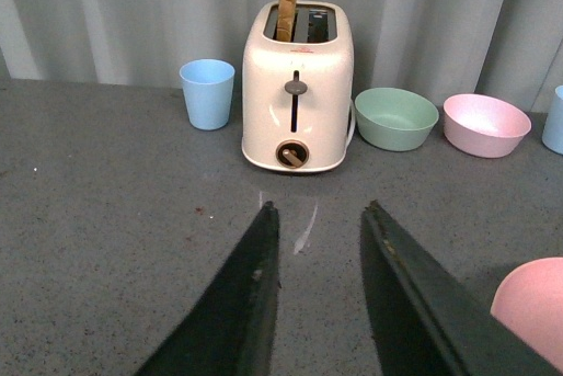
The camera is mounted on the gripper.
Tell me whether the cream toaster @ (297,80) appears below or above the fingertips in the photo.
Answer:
above
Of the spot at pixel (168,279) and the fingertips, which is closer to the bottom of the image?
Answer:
the spot at pixel (168,279)
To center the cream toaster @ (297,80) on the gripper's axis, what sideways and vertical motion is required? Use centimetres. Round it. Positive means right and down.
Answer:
(1, 12)
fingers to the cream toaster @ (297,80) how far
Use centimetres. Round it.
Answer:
37
